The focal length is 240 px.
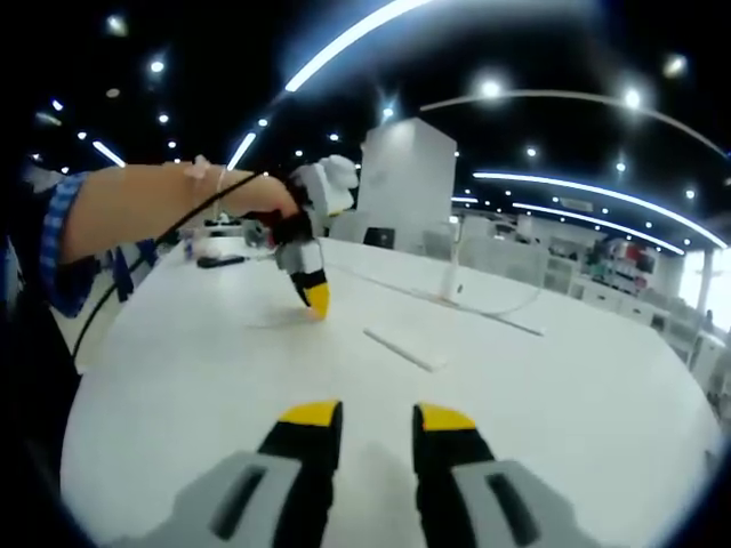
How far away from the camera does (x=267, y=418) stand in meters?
0.14

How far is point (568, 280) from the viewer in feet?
5.07

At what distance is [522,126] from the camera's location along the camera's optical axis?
2.46 meters

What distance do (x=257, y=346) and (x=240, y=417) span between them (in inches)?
4.05

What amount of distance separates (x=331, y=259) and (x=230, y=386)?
2.255ft

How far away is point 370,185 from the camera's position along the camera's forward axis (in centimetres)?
376.2

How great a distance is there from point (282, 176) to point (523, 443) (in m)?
0.35

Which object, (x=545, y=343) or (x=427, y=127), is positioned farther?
(x=427, y=127)

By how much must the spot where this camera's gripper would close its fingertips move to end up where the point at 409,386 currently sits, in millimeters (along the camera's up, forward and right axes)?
(-29, 70, 20)

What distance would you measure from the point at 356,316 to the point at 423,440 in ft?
0.87

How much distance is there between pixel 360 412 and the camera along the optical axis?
6.32 inches

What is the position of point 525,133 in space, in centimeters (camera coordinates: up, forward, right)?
(245.6, 258.5, 237.3)

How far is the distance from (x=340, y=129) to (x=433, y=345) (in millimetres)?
4475

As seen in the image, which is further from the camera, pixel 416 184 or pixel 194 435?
pixel 416 184

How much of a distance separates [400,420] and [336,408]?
0.08 metres

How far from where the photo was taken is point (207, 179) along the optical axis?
17.7 cm

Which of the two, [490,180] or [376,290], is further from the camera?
[490,180]

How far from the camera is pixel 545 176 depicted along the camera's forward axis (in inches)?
140.80

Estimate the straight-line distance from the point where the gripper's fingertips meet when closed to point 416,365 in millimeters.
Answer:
112

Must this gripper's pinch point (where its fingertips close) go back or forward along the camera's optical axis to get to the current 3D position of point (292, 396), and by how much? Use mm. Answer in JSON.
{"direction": "forward", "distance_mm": 38}

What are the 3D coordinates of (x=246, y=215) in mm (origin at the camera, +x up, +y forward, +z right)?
(85, 235, -144)

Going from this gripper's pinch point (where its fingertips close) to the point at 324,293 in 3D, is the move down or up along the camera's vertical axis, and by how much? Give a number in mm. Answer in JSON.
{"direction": "up", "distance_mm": 51}

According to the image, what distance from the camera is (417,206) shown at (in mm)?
3526

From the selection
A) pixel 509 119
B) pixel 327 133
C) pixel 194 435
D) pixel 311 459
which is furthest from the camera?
pixel 327 133

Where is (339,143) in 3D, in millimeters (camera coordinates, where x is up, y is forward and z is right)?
(2929, 4118, -672)

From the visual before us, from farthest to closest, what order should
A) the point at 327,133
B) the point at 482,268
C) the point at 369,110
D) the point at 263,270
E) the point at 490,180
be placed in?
the point at 490,180 → the point at 327,133 → the point at 369,110 → the point at 482,268 → the point at 263,270

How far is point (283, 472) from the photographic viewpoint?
2.02 inches
